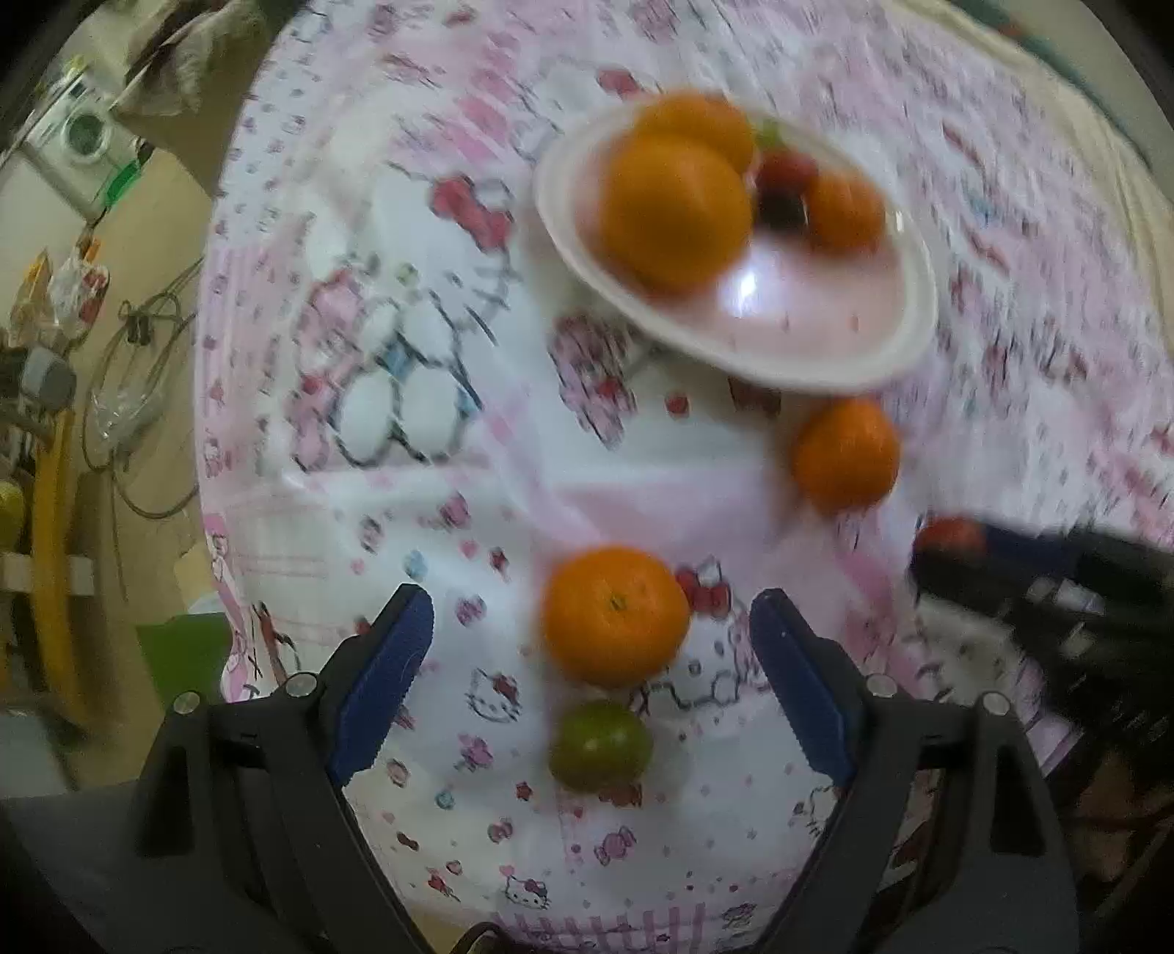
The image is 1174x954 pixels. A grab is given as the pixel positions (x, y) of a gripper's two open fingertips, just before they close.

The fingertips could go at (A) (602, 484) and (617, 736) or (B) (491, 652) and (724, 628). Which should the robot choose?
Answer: B

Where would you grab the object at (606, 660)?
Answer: [[488, 640], [723, 586]]

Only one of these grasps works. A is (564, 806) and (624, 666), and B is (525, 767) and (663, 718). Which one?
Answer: B

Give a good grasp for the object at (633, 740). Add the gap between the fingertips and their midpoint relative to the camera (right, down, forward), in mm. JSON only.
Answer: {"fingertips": [[516, 773], [668, 703]], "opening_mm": 56, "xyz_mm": [1, 88, 128]}

